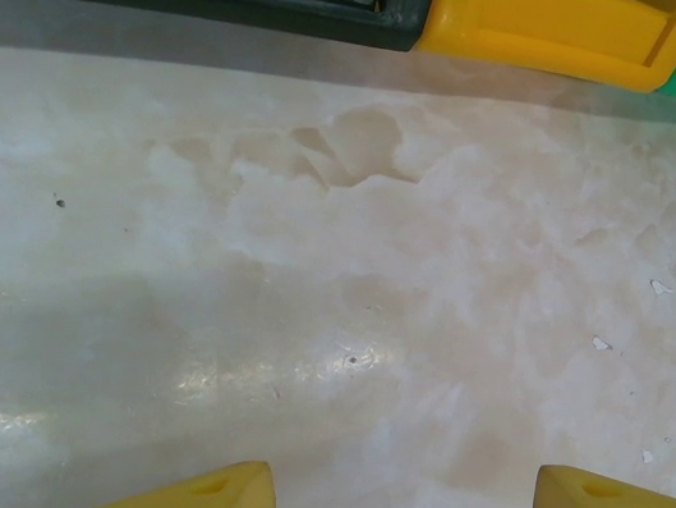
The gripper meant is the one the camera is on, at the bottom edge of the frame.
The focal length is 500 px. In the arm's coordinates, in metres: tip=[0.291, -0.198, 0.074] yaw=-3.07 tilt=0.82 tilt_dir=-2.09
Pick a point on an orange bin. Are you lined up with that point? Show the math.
Orange bin: at (629, 41)
Where the gripper would land if lowered vertically: (296, 458)
Offset right in the picture ~ 0.105 m
Offset up in the picture ~ 0.150 m
Picture right, in the arm's axes = (cos(yaw), sin(yaw)) = (cos(-3.07), sin(-3.07)) = (-0.997, -0.072)
Picture up, in the arm's axes = (-sin(yaw), cos(yaw)) = (0.072, -0.997)
Move = offset right * picture right + offset up * picture up = 0.105 * (-0.997, -0.072) + 0.150 * (0.072, -0.997) = (-0.094, -0.157) m
Goal = tip + move = (0.291, -0.198) + (-0.094, -0.157) = (0.197, -0.355) m
Distance to move = sqrt((-0.094)**2 + (-0.157)**2) = 0.183 m
Lined up (within 0.02 m)? 0.183 >= 0.02, so no
